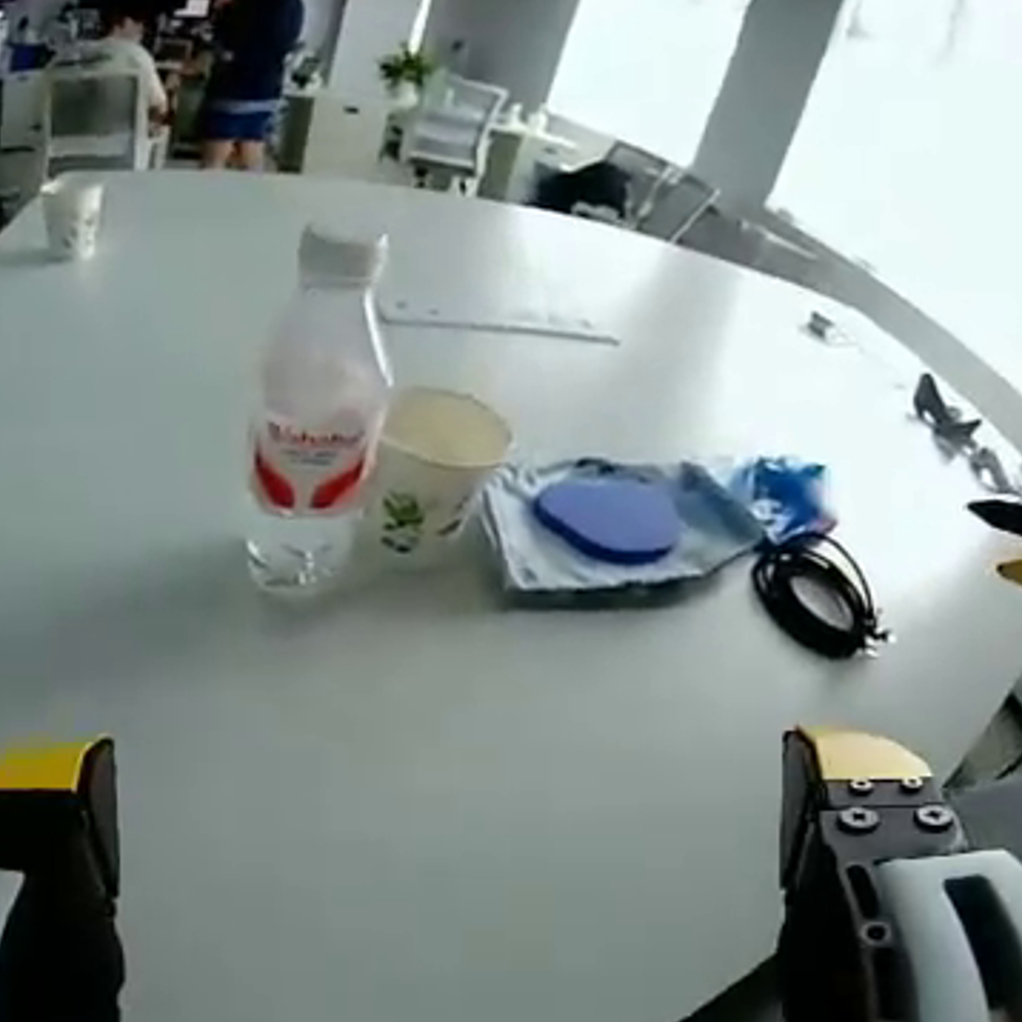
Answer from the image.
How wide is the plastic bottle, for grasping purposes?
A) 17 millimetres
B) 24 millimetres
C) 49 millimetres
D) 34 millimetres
C
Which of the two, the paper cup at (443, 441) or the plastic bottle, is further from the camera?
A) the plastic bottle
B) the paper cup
B
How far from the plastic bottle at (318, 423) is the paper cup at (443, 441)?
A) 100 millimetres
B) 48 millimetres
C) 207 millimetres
A
